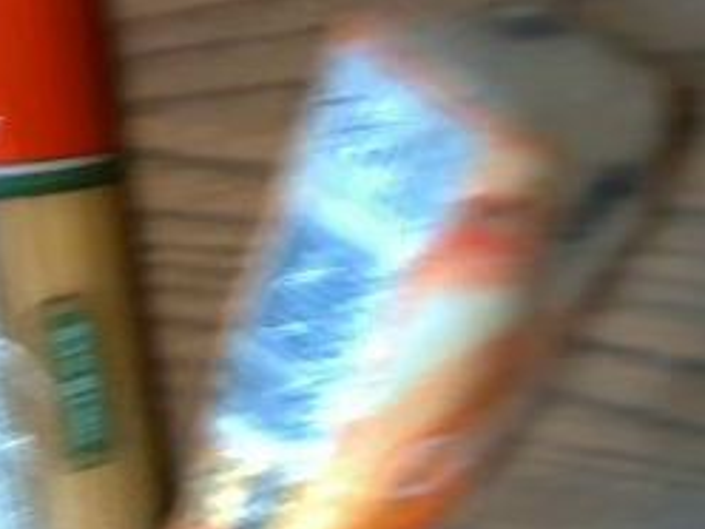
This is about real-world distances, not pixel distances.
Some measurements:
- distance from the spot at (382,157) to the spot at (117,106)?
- 102 mm.
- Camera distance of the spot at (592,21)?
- 126 mm.
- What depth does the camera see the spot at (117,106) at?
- 178 mm.
